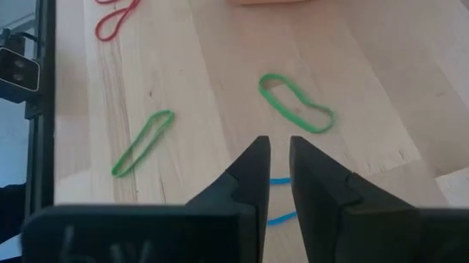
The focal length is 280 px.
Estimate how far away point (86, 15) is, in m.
0.361
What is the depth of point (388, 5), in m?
0.259
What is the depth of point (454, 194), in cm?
19.3
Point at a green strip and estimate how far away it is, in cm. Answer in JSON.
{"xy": [287, 113], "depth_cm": 24.4}
